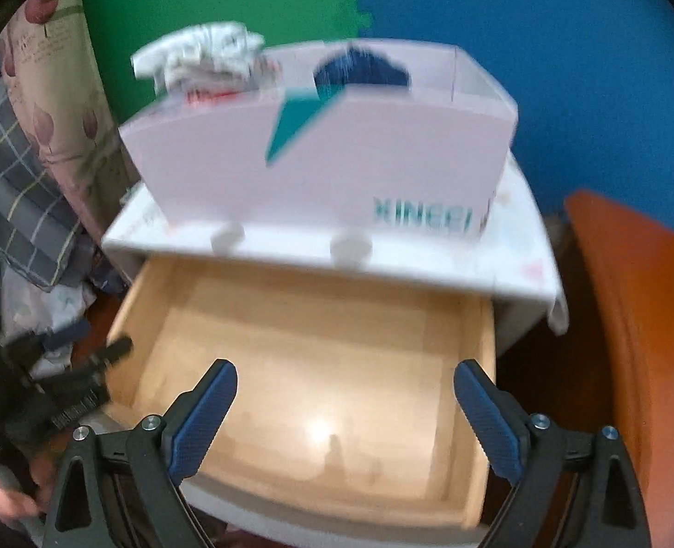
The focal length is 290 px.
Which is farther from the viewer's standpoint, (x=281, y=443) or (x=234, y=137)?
(x=281, y=443)

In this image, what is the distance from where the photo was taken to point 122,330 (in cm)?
27.5

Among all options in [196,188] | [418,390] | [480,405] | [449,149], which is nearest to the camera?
[480,405]

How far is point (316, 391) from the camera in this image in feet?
0.969

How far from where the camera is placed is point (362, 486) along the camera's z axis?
0.232 m

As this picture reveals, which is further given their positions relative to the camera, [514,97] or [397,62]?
[514,97]

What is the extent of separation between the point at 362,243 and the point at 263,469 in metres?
0.254

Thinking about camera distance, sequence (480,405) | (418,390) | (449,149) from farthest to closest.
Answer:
(418,390) → (449,149) → (480,405)

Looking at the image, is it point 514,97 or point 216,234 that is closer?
point 216,234

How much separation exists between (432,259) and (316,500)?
8.54 inches

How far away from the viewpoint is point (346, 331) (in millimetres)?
332

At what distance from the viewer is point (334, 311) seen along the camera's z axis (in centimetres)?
34.8

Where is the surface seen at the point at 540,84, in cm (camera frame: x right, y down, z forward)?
(35.4, -33.9, 32.2)

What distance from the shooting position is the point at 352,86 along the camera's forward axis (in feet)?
0.577

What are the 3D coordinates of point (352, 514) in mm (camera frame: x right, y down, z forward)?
(11, 191, 167)

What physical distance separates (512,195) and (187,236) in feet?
1.094

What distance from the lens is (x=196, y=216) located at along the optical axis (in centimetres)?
23.9

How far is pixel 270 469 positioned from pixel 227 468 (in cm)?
5.8

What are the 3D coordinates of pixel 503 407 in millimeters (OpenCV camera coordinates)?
(52, 42, 72)

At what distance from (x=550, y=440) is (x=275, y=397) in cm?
28.7

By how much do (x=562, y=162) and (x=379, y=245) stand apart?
20.36 inches

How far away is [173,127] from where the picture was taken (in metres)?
0.161

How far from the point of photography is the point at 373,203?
0.201 m
